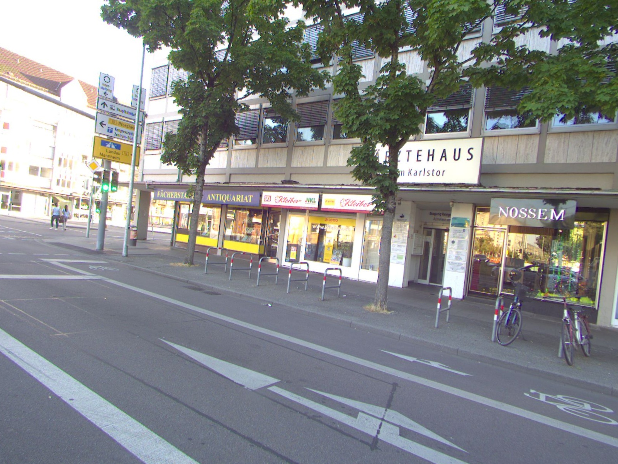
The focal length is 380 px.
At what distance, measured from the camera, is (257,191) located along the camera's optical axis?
1542 centimetres

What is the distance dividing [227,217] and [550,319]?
13.2 meters

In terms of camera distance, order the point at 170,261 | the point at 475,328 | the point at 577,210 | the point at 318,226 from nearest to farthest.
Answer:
1. the point at 475,328
2. the point at 577,210
3. the point at 170,261
4. the point at 318,226

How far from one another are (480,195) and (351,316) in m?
5.18

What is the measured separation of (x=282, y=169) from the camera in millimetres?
16463

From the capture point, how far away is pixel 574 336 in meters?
6.61

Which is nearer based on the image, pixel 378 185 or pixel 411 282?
pixel 378 185

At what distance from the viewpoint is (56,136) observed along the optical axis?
52725 mm

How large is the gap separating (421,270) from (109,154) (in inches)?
538

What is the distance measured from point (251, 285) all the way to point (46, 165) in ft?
182

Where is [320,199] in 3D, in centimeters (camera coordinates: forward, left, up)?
(1528, -43, 124)

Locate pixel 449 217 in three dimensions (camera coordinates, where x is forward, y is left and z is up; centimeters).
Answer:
(1472, -528, 53)

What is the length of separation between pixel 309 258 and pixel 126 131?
9.40 m

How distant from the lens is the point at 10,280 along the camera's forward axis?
7.25 meters

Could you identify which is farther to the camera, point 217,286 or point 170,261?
point 170,261

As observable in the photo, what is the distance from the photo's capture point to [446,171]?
1108 cm

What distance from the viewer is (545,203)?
994cm

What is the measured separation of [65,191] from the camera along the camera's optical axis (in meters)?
54.1

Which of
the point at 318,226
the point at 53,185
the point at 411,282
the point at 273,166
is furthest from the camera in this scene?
the point at 53,185

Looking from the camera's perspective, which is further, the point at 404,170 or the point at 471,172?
the point at 404,170

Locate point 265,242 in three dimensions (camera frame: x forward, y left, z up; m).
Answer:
(20.25, 2.35, -0.55)

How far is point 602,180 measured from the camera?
1069 centimetres

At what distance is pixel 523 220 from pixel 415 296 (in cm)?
361
